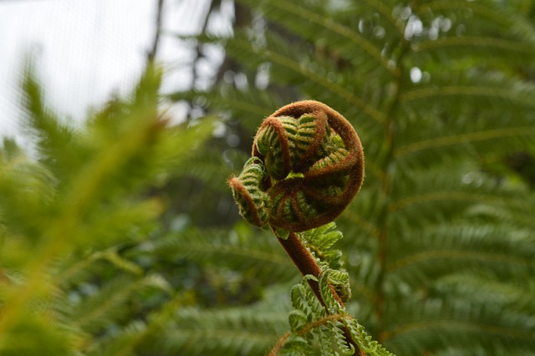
Jaw opening for the koru spiral (cm)? Roughly is fine. Don't use digits.
Six centimetres
camera to the koru spiral distance pls
I need it in cm. Roughly is fine. Don't use digits.
Forty-one centimetres
